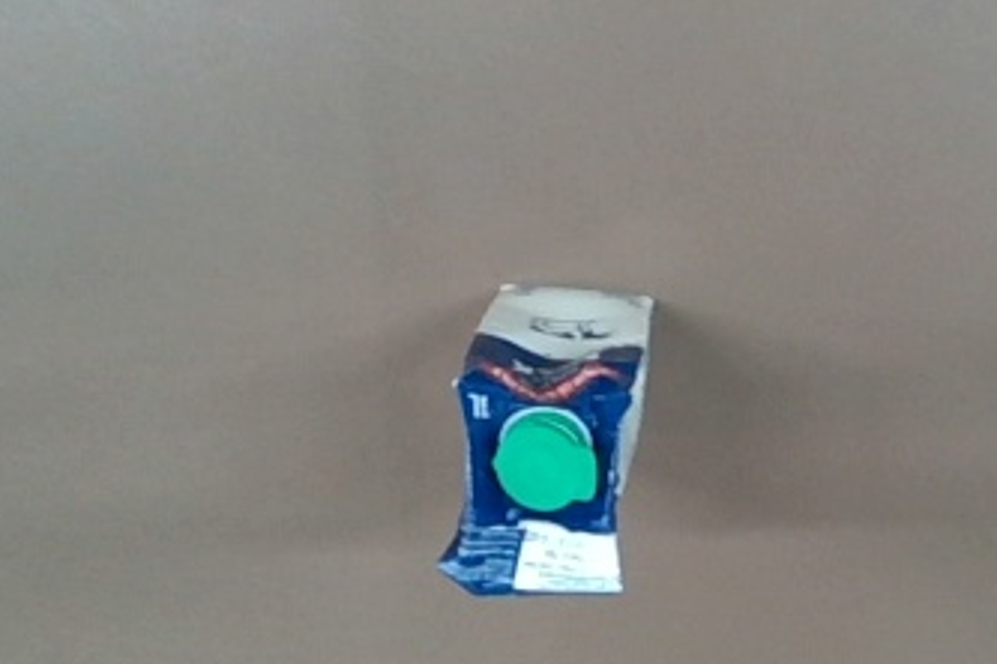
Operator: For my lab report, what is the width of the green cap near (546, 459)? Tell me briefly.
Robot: About 3.5 centimetres.
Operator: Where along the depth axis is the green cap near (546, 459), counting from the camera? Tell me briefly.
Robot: It's roughly 38.6 centimetres from the lens.
